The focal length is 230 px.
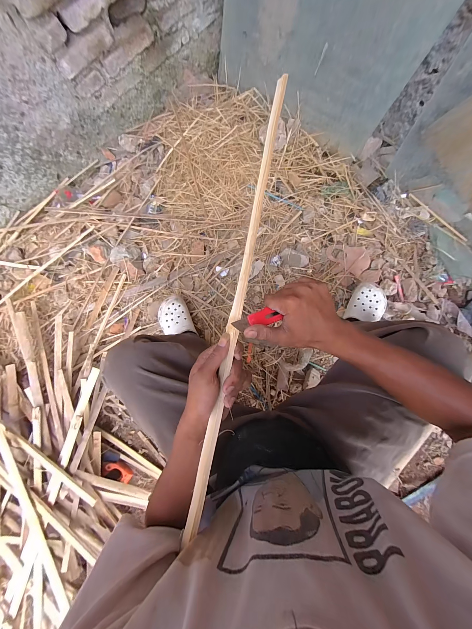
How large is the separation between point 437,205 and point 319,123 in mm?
509

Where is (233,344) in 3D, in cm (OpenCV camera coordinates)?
(-0.3, 4.0, 31.3)

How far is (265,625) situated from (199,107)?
133.5cm

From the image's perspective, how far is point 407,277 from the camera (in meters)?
0.81

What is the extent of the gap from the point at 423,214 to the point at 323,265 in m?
0.39

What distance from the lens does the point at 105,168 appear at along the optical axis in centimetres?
97.6

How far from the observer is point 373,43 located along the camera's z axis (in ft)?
2.10

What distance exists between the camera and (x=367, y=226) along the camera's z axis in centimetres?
85.9

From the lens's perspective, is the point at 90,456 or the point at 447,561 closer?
the point at 447,561

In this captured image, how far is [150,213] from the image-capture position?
0.92 meters

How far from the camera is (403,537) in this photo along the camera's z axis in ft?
0.77

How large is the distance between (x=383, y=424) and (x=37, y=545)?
0.97 m

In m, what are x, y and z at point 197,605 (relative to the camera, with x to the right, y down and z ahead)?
(-0.034, 0.257, 0.206)

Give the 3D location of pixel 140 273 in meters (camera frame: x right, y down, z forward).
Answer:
(-0.356, -0.153, 0.867)

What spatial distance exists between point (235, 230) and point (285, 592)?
900 millimetres

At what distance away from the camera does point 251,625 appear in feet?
0.60

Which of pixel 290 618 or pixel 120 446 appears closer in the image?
pixel 290 618

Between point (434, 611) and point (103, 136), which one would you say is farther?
point (103, 136)

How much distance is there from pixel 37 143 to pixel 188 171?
51.9 cm

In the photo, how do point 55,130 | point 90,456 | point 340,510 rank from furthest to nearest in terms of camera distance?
point 55,130, point 90,456, point 340,510

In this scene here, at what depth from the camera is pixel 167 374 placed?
43.0cm

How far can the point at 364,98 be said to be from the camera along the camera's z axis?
730 millimetres

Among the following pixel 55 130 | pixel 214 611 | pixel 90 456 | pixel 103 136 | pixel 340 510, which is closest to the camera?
pixel 214 611
